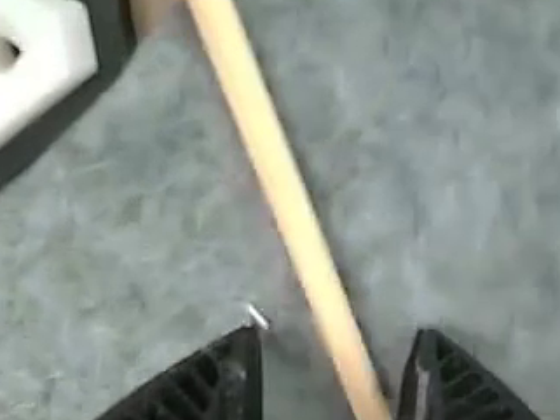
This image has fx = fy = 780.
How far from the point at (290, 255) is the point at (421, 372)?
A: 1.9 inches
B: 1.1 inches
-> B
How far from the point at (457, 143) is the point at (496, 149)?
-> 0.2 inches
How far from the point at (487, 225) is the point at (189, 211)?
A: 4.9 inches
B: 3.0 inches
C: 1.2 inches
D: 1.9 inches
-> D
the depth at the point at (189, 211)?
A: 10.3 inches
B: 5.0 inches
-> B
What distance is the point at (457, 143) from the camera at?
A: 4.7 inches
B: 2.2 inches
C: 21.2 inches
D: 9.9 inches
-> A
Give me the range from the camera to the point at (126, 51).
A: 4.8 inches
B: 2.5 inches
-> A
